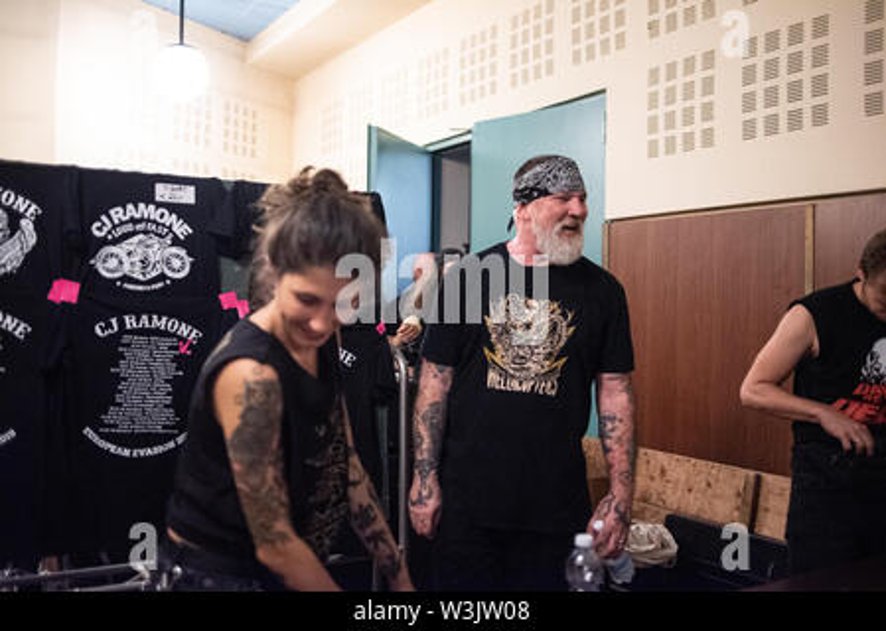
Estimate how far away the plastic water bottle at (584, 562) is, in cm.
154.7
